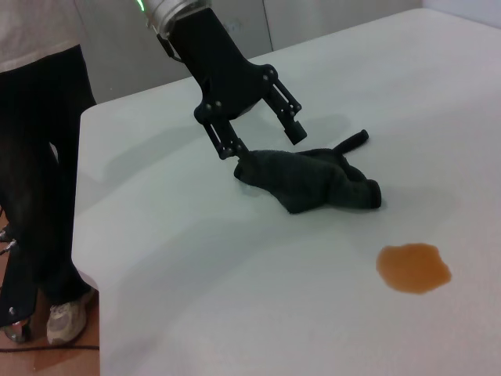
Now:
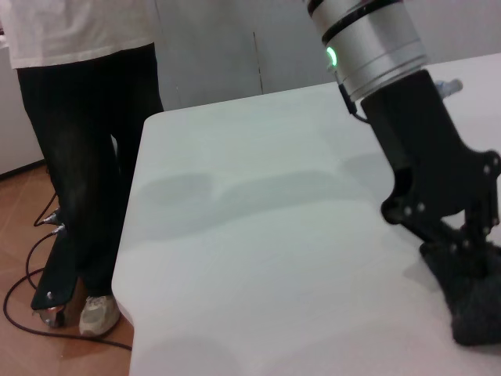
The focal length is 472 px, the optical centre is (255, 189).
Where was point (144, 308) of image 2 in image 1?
[104, 271]
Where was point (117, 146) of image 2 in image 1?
[57, 153]
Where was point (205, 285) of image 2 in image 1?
[157, 244]
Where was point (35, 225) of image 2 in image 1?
out of view
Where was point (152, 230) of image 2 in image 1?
[102, 208]
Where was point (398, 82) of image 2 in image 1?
moved
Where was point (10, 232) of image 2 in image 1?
out of view
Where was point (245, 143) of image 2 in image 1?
[180, 122]
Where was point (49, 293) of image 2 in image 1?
[11, 308]
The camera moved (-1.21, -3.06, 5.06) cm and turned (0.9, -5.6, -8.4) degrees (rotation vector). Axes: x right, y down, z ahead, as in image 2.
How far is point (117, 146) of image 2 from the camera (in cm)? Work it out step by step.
Match in image 1: (57, 153)
Lens distortion: small
With the camera's turn undone = (57, 153) rotated by (-0.9, 5.6, 8.4) degrees = (116, 137)
Disparity in y = 137 - 146 = -9 px, too small to triangulate
Depth ≈ 144.2 cm
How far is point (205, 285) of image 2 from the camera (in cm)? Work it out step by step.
Match in image 1: (157, 244)
Lens distortion: small
With the camera's turn undone = (157, 244) rotated by (-0.9, 5.6, 8.4) degrees = (197, 239)
Disparity in y = 239 - 285 = -46 px
Pixels from centre = 239 - 189 = 50 px
Depth = (focal length × move down - pixels from centre × move ahead) / disparity = (472 × (-3.06) - 50 × 5.06) / (-46) = (-1444.32 - 253) / (-46) = -1697.32 / (-46) = 36.9 cm
